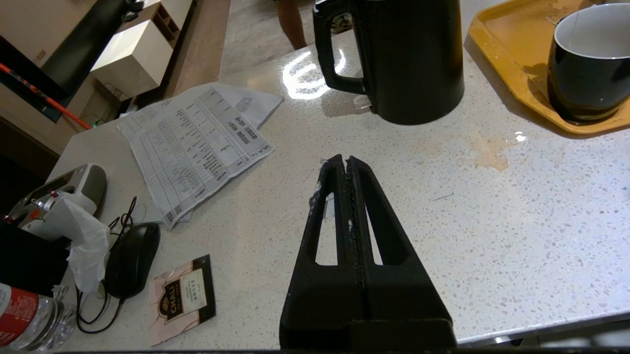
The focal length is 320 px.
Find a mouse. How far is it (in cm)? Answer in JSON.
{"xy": [132, 259], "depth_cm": 45.7}
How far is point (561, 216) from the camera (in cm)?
32.6
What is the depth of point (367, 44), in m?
0.399
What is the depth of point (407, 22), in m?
0.355
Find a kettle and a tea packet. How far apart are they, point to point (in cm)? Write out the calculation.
Kettle: at (408, 58), depth ≈ 38.8 cm
Tea packet: at (181, 297), depth ≈ 42.1 cm
Gap in the image plane ≈ 41.6 cm
Depth gap = 42.1 - 38.8 = 3.3 cm
Straight-line distance = sqrt(gap in the image plane^2 + depth gap^2) = sqrt(41.6^2 + 3.3^2) = 41.7 cm
